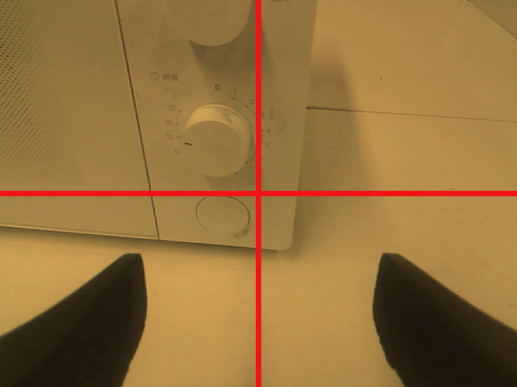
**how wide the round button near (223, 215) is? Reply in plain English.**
Roughly 35 mm.

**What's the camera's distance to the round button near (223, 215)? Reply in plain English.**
It's roughly 263 mm from the lens.

